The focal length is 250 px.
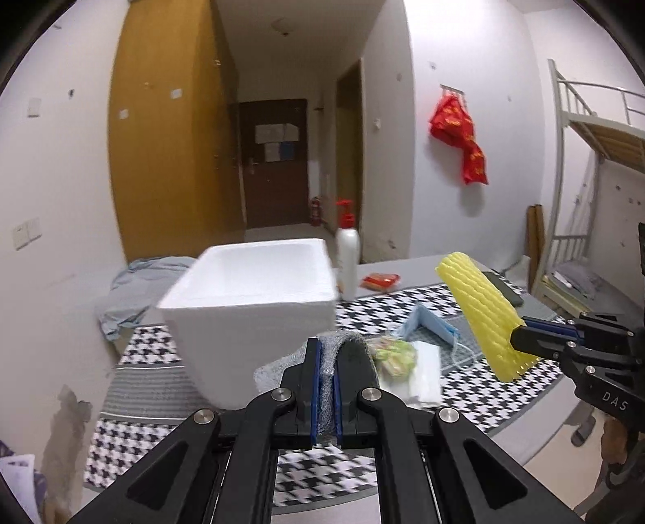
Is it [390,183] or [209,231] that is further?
[390,183]

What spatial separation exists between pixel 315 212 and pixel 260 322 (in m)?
3.753

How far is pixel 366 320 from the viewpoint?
17.55 inches

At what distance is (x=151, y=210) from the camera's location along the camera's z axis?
121.9 cm

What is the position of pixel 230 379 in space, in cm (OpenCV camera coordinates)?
(-10.1, 12.7, 23.9)

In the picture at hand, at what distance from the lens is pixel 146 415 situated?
234 mm

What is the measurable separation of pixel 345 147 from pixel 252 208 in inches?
72.56

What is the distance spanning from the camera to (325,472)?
0.193 metres

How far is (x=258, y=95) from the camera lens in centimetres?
315.1

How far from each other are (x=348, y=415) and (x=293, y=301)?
0.145 metres

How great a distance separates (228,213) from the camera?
2351 mm

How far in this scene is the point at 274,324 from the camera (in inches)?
8.65

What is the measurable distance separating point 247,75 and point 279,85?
541 mm

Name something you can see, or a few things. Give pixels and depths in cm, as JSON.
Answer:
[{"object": "blue face mask", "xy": [436, 324], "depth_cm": 38.0}, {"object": "white pack", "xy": [425, 372], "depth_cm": 30.5}, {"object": "grey cloth", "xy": [328, 380], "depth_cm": 9.2}, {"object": "white foam box", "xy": [258, 298], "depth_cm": 21.4}, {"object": "green wrapper", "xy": [394, 355], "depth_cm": 30.0}]

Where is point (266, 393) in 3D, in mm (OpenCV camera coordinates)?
(-20, 47, 80)

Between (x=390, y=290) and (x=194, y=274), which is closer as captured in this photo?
(x=194, y=274)

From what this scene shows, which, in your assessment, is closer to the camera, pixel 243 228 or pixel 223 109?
pixel 223 109

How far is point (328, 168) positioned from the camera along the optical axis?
3.252 metres
